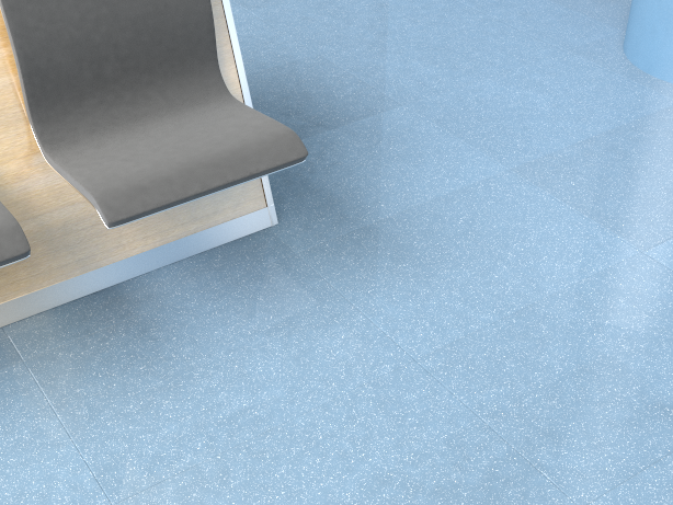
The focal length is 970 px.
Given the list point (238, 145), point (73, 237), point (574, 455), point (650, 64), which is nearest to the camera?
point (574, 455)

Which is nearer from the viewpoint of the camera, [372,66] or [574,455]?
[574,455]

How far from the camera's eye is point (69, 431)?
78.6 inches

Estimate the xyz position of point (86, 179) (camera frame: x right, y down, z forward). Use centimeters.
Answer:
(-53, -16, 203)

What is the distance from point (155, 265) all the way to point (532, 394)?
38.5 inches

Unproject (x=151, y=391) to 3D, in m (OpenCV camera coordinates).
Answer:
(-0.40, 0.30, 2.09)

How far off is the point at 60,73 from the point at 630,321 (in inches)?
56.4

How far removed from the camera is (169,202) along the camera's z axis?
2008 millimetres

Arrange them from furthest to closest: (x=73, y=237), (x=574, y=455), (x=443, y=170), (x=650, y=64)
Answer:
(x=650, y=64) → (x=443, y=170) → (x=73, y=237) → (x=574, y=455)

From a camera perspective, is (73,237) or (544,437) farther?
(73,237)

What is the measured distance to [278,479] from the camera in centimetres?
190

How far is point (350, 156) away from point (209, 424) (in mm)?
1150

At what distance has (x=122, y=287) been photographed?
2387mm

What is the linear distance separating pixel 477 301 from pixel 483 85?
1170mm

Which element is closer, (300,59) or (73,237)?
(73,237)

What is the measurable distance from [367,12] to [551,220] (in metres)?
1.52

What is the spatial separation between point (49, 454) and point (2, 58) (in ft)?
2.92

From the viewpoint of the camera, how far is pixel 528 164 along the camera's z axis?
2.88 m

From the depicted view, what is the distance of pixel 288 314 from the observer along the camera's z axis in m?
2.31

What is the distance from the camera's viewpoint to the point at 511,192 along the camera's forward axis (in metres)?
2.76

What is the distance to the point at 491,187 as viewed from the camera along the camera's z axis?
278cm

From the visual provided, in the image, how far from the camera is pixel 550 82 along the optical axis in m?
3.32

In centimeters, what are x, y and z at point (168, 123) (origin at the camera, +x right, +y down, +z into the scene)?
(-40, -31, 228)
